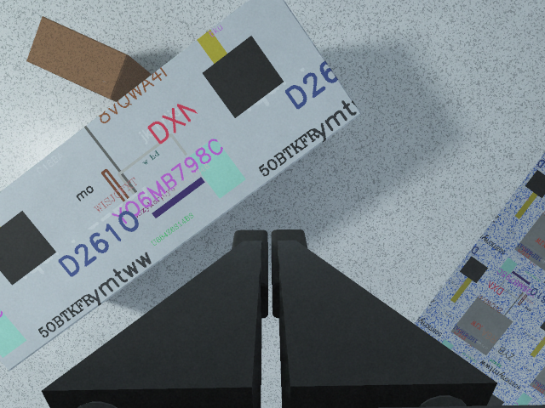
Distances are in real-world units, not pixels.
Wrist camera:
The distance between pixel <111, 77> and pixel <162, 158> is 66 mm.
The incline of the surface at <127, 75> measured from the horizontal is 90°.
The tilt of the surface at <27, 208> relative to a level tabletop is 0°.
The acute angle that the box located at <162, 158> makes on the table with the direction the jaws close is 36°.
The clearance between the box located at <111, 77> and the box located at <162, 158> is 15 mm.
